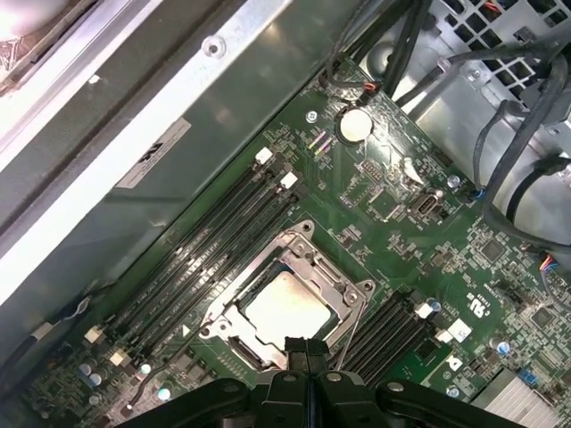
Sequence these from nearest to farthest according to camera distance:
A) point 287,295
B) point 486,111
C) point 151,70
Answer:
point 151,70, point 287,295, point 486,111

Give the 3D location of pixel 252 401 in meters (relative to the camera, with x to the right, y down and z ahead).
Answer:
(-0.010, 0.056, 0.107)

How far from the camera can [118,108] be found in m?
0.075

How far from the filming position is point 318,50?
0.190 metres

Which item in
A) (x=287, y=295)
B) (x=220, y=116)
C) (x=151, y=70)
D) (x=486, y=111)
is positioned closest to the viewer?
(x=151, y=70)

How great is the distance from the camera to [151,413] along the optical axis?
0.092m

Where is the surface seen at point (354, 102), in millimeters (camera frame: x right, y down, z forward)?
(44, -75, 226)

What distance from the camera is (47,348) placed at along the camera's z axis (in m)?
0.215

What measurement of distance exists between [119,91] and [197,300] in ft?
0.570

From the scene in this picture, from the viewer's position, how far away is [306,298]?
223mm

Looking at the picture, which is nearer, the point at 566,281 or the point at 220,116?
the point at 220,116

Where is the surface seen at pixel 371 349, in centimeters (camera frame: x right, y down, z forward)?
(5.7, 8.7, 23.1)

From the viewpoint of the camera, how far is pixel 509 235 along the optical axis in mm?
235

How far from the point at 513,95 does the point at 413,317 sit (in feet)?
0.537

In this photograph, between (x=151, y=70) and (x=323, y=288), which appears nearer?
(x=151, y=70)

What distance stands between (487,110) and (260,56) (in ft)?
0.639

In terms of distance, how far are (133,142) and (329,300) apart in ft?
0.573

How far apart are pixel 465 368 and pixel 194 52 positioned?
25.7 centimetres

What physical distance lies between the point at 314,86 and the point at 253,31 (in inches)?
6.19

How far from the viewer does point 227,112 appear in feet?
0.480

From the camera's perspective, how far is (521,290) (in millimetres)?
237

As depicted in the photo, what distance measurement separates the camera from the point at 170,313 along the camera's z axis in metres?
0.229

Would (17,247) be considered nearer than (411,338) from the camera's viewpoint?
Yes
